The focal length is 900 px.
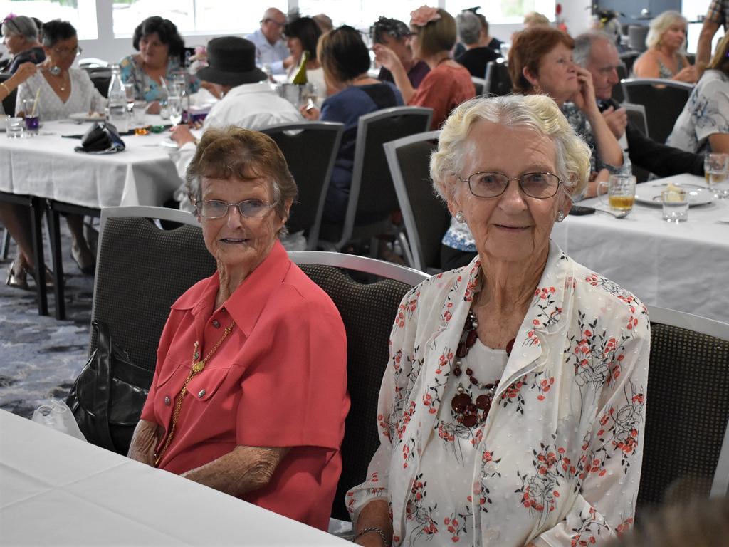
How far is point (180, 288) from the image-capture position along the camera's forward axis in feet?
6.79

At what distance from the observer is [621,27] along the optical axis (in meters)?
12.9

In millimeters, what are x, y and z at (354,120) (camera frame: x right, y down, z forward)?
(-48, -707, 4184)

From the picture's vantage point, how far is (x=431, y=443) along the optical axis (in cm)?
148

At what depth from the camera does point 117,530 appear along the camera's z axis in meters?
1.16

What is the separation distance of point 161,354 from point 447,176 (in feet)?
2.33

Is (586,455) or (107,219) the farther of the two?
(107,219)

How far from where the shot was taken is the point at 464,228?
299cm

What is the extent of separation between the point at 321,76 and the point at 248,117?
2.46 m

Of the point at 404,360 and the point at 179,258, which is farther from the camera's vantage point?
the point at 179,258

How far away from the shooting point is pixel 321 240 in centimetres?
409

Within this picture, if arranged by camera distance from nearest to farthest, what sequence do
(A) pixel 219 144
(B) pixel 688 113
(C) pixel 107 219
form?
1. (A) pixel 219 144
2. (C) pixel 107 219
3. (B) pixel 688 113

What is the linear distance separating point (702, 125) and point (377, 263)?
2.41 m

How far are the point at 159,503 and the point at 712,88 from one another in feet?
10.3

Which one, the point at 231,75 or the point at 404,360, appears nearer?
the point at 404,360

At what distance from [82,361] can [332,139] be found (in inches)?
56.0

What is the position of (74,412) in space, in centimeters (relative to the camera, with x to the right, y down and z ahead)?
(-62, 30, 193)

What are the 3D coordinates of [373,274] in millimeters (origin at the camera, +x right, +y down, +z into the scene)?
(18, 2, 1792)

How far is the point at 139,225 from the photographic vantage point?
2.16m

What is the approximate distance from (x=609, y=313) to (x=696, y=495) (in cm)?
105

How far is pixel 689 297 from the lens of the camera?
2521 mm

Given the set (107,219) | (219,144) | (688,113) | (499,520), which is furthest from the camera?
(688,113)

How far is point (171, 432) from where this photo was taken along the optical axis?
1.77m
